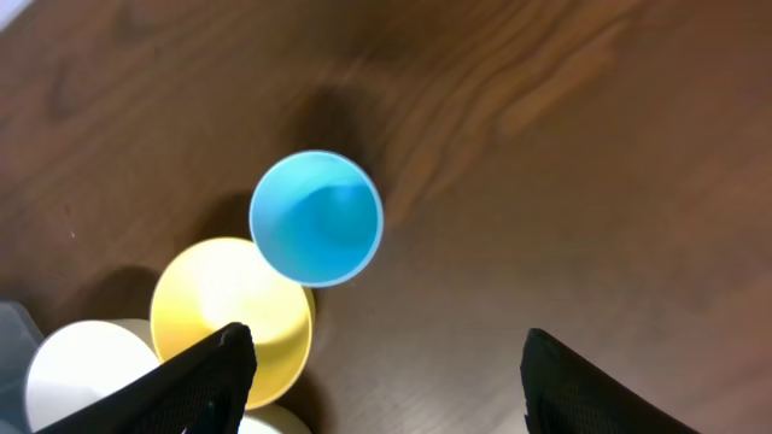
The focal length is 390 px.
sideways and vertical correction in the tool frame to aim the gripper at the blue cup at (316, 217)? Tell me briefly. Move 0.051 m to the left and 0.054 m down.
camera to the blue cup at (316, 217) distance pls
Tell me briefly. Approximately 0.297 m.
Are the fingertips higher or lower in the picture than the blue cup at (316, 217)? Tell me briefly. The fingertips are lower in the picture.
